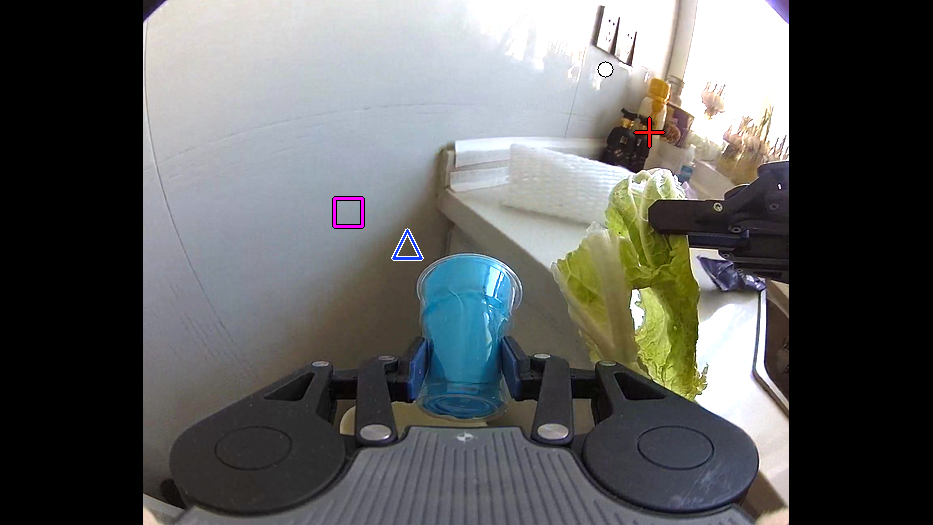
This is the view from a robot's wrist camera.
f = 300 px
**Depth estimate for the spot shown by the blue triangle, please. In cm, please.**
38.5

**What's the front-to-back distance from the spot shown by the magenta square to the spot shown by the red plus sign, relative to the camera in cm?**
19.4

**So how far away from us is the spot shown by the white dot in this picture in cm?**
41.5

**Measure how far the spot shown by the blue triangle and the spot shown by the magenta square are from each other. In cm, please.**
10.0

